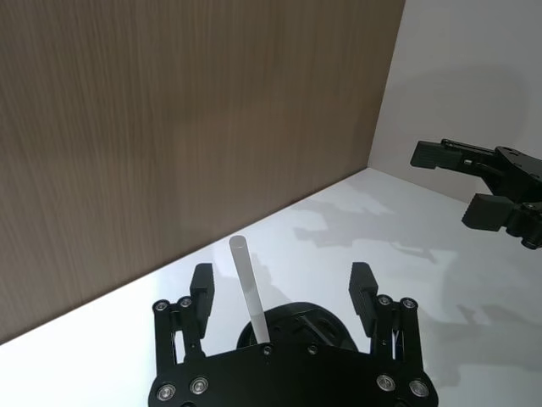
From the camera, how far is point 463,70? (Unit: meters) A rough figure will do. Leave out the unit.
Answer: 0.62
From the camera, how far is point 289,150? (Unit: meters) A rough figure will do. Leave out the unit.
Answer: 0.56
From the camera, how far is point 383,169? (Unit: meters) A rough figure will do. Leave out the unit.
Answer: 0.81
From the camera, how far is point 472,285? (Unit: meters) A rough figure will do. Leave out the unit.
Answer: 0.46
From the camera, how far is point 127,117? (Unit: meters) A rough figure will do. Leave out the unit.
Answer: 0.33
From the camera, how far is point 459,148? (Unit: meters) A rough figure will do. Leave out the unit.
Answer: 0.24
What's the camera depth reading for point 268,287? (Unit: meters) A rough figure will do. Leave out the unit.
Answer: 0.43
